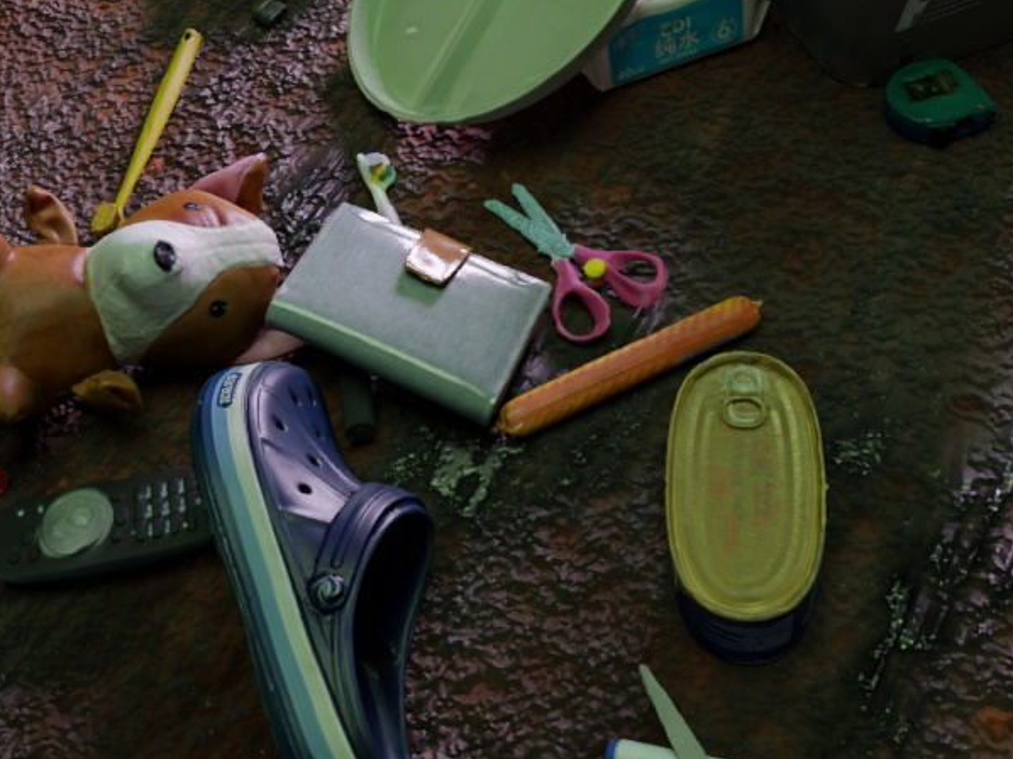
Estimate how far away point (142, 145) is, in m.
1.00
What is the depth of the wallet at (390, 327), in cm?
83.6
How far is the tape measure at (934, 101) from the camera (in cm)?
91.4
